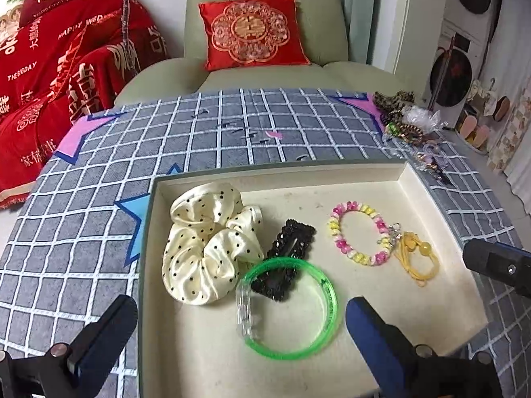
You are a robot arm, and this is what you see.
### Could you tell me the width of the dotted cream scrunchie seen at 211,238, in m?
Roughly 0.074 m.

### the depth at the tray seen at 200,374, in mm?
Roughly 155 mm.

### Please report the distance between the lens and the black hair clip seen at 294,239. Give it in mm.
Roughly 213 mm.

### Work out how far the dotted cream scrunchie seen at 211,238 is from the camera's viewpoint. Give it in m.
Roughly 0.202 m.

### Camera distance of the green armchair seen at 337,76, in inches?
Roughly 30.3 in.

